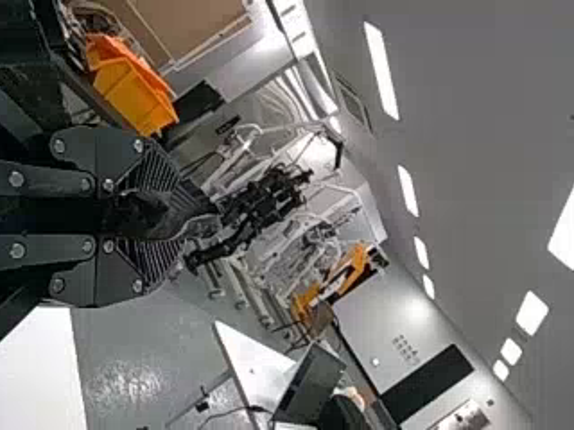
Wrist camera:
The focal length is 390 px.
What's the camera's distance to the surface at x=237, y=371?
1067 mm.
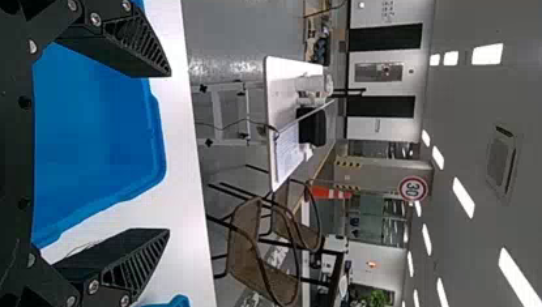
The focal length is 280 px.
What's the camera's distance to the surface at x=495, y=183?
3699 mm.
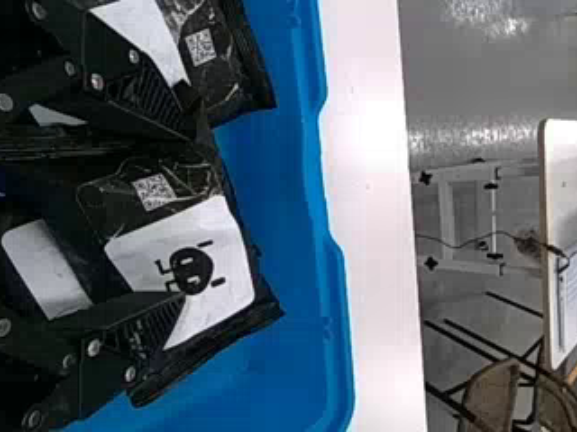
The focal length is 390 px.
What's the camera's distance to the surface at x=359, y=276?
364 mm.
